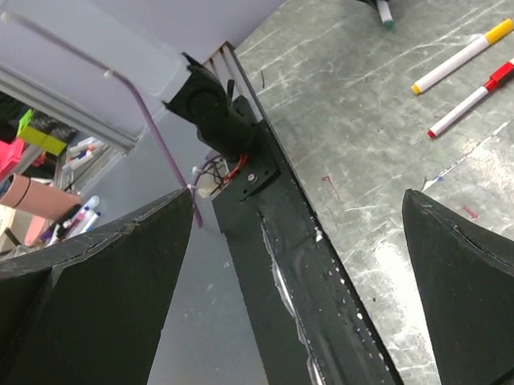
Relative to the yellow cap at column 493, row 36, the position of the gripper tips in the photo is lower.
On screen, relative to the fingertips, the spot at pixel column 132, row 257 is lower.
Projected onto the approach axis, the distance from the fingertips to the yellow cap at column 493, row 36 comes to 27 cm.
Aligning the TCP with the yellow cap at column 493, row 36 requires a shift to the right.
